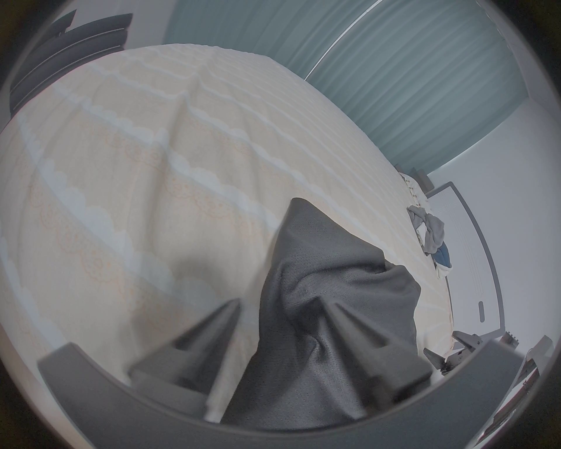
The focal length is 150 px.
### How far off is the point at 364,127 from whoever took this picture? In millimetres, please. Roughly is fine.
Around 1180 mm.

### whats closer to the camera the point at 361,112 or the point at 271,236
The point at 271,236.

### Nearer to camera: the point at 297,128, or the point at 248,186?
The point at 248,186.

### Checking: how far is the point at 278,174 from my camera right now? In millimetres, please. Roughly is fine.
Around 160 mm.

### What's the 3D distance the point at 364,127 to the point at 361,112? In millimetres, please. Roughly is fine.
Around 146 mm.

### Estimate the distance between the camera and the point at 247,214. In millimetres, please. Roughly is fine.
Around 119 mm.

